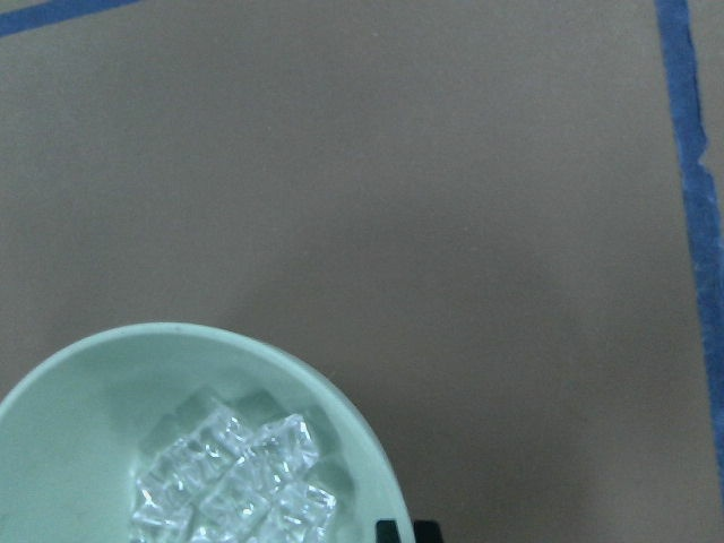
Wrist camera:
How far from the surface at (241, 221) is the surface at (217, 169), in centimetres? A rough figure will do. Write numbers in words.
Two centimetres.

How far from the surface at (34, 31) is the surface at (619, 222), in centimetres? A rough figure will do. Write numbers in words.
Twenty-five centimetres.

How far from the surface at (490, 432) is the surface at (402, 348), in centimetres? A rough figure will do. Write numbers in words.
Four centimetres.

